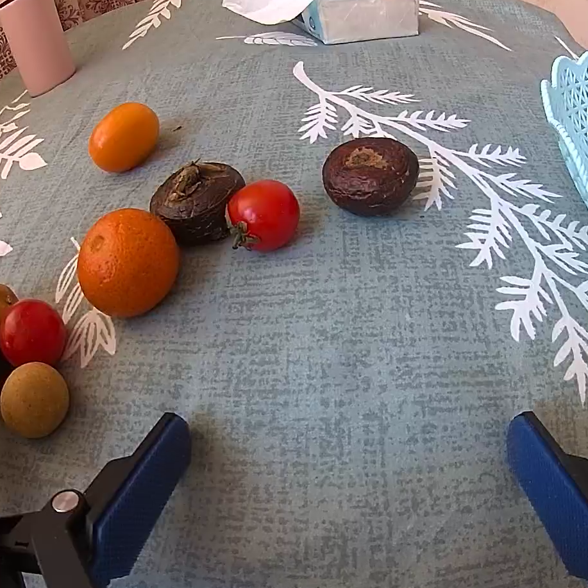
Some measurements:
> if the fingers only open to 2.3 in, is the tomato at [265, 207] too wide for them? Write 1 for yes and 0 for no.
0
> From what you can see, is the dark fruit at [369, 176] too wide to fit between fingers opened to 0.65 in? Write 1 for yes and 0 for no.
1
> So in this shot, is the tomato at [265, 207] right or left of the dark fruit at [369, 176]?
Left
